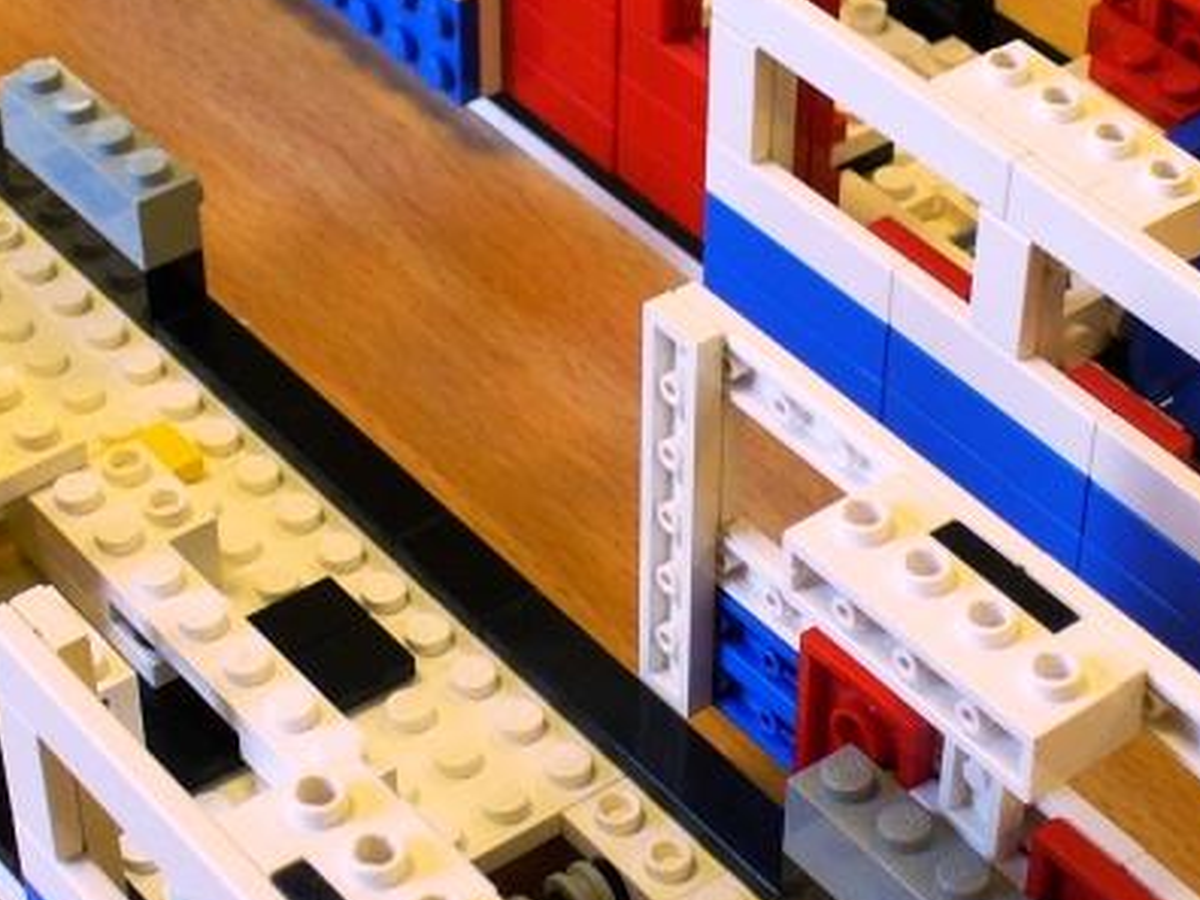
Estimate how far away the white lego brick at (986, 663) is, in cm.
29.7
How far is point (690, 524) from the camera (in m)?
0.324
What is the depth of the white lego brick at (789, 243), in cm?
37.7
